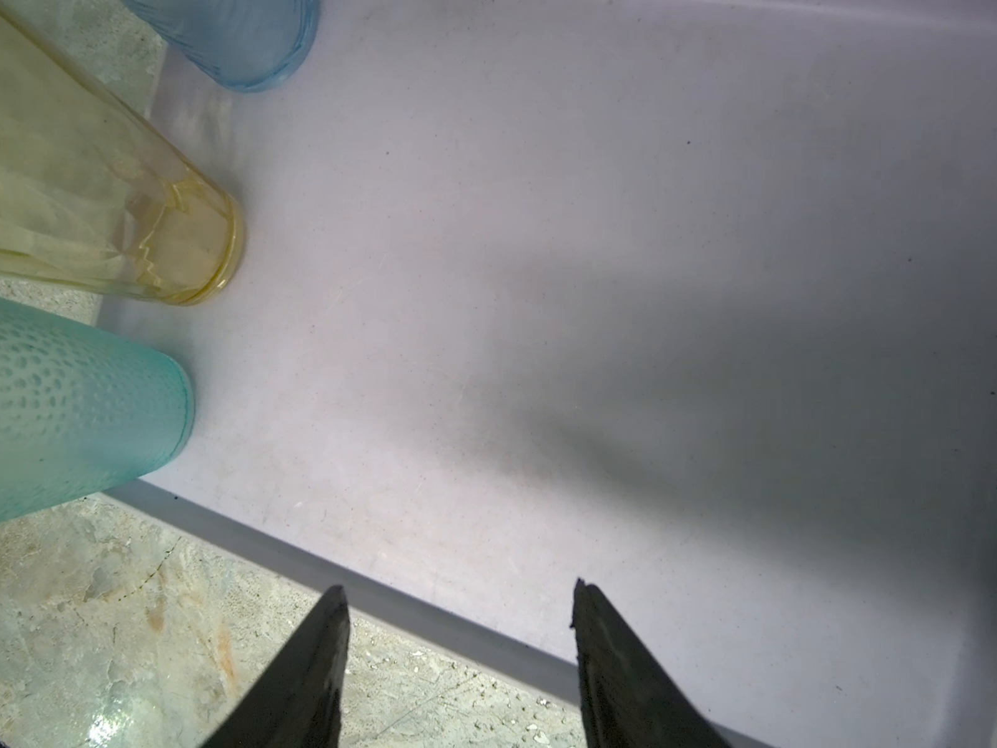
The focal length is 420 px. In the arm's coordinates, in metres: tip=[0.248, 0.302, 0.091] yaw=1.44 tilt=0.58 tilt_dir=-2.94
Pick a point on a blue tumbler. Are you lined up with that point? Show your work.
Blue tumbler: pixel (245, 39)
Spot straight below the gripper: (494, 514)
Offset right in the image ≈ -0.100 m
Offset up in the image ≈ 0.187 m
Image right, in the arm's axes = (cos(yaw), sin(yaw)) = (cos(1.44), sin(1.44)) = (0.130, 0.991)
Image up, in the arm's axes = (-sin(yaw), cos(yaw)) = (-0.991, 0.130)
Move = offset right × image right + offset up × image up = -0.100 × (0.130, 0.991) + 0.187 × (-0.991, 0.130) = (-0.198, -0.075) m
New position = tip + move = (0.248, 0.302) + (-0.198, -0.075) = (0.050, 0.227) m
Distance to move = √((-0.198)² + (-0.075)²) = 0.212 m
Lined up (within 0.02 m)? 0.212 ≥ 0.02, so no
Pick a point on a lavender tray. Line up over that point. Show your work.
Lavender tray: pixel (556, 325)
Spot straight below the gripper: (494, 514)
Offset right in the image ≈ 0.027 m
Offset up in the image ≈ 0.072 m
Image right, in the arm's axes = (cos(yaw), sin(yaw)) = (cos(1.44), sin(1.44)) = (0.130, 0.991)
Image up, in the arm's axes = (-sin(yaw), cos(yaw)) = (-0.991, 0.130)
Move = offset right × image right + offset up × image up = 0.027 × (0.130, 0.991) + 0.072 × (-0.991, 0.130) = (-0.068, 0.036) m
New position = tip + move = (0.248, 0.302) + (-0.068, 0.036) = (0.180, 0.338) m
Distance to move = √((-0.068)² + 0.036²) = 0.077 m
Already lined up (within 0.02 m)? 0.077 ≥ 0.02, so no
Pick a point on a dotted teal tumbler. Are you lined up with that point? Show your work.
Dotted teal tumbler: pixel (7, 401)
Spot straight below the gripper: (494, 514)
Offset right in the image ≈ -0.138 m
Offset up in the image ≈ 0.043 m
Image right, in the arm's axes = (cos(yaw), sin(yaw)) = (cos(1.44), sin(1.44)) = (0.130, 0.991)
Image up, in the arm's axes = (-sin(yaw), cos(yaw)) = (-0.991, 0.130)
Move = offset right × image right + offset up × image up = -0.138 × (0.130, 0.991) + 0.043 × (-0.991, 0.130) = (-0.061, -0.131) m
New position = tip + move = (0.248, 0.302) + (-0.061, -0.131) = (0.187, 0.171) m
Distance to move = √((-0.061)² + (-0.131)²) = 0.145 m
Lined up (within 0.02 m)? 0.145 ≥ 0.02, so no
